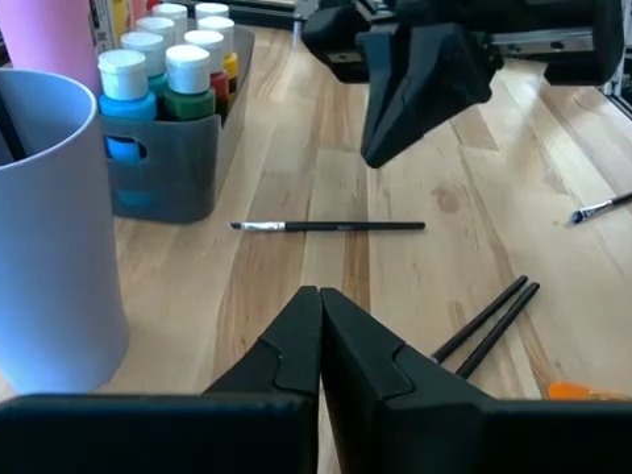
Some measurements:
[INFO] more distant of the surface at (325, 327) / the surface at (257, 94): the surface at (257, 94)
[INFO] depth to the surface at (551, 192): 39 centimeters
[INFO] spatial distance the surface at (7, 304) to the surface at (257, 94): 38 centimeters
[INFO] distance camera to the surface at (7, 304): 14 centimeters
[INFO] viewer distance to the surface at (390, 57): 25 centimeters
[INFO] the surface at (34, 291) camera range: 14 centimeters
[INFO] the surface at (352, 316) depth: 9 centimeters
[INFO] distance the surface at (551, 192) to the surface at (352, 316): 36 centimeters
